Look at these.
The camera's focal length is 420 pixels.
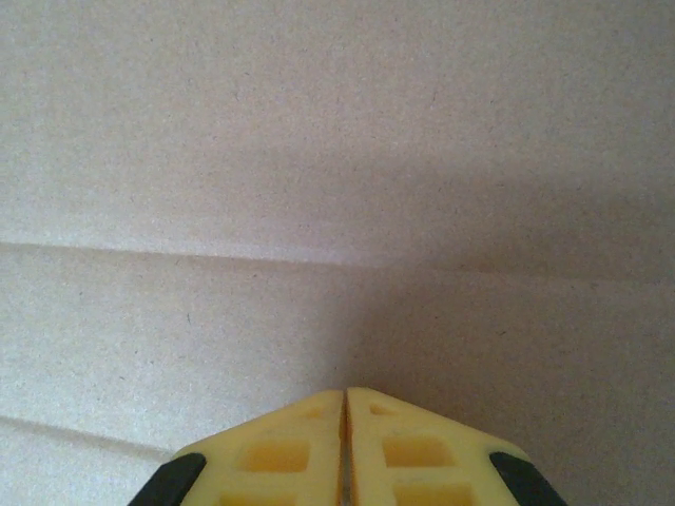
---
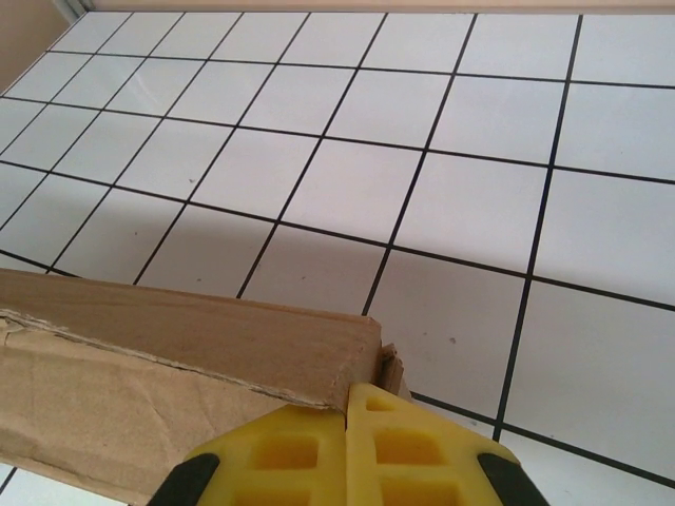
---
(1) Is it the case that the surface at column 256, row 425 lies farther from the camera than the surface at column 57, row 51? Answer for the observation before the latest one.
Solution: no
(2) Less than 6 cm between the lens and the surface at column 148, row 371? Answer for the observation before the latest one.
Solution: no
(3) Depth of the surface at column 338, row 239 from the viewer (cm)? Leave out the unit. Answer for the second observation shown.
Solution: 33.2
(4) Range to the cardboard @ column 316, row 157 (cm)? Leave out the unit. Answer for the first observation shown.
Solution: 9.9
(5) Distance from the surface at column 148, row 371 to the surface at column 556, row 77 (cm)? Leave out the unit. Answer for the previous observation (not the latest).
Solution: 12.0
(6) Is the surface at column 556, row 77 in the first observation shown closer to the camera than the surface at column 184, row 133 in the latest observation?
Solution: yes
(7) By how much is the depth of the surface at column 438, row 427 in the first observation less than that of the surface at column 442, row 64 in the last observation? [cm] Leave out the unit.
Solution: 33.9
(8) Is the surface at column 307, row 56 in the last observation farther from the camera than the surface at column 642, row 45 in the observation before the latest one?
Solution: yes
